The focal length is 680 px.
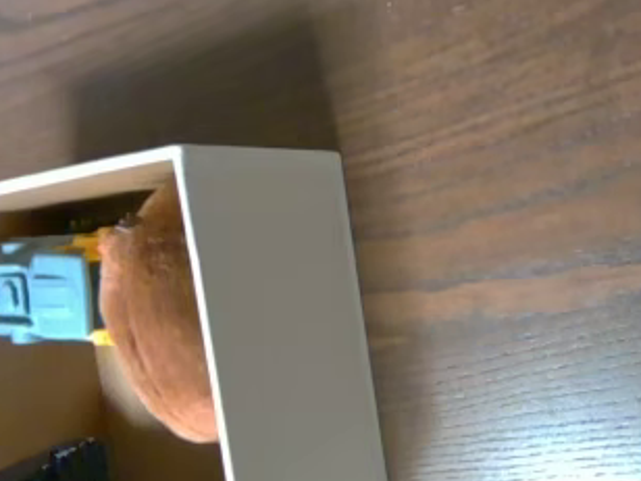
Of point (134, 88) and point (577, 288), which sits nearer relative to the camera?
point (577, 288)

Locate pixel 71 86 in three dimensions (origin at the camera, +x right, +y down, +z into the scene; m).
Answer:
(-0.137, -0.087, 0.407)

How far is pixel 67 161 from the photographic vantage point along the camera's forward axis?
41.5cm

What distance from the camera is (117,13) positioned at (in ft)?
1.258

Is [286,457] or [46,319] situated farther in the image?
[46,319]

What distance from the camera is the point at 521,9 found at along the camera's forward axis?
0.265 m

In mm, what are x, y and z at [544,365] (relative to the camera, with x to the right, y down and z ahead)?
(94, 52, 272)

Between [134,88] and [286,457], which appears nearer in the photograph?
[286,457]

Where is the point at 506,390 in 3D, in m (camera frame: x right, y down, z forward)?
(0.080, 0.065, 0.282)

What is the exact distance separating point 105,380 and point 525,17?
30.7cm

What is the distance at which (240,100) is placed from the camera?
34.5 cm

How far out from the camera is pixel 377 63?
30.2cm

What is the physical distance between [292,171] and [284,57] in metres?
0.075

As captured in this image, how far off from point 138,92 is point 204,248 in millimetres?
176

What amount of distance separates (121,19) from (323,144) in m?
0.143

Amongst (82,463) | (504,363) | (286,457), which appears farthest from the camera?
(504,363)

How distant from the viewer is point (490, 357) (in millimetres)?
284

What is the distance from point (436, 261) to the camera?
295 millimetres

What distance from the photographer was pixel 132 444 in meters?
0.405

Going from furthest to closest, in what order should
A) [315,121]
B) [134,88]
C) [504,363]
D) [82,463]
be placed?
[134,88] > [315,121] > [504,363] > [82,463]

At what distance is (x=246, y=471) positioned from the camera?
0.783ft

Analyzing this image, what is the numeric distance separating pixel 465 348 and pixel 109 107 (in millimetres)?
238

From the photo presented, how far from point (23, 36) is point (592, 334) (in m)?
0.361
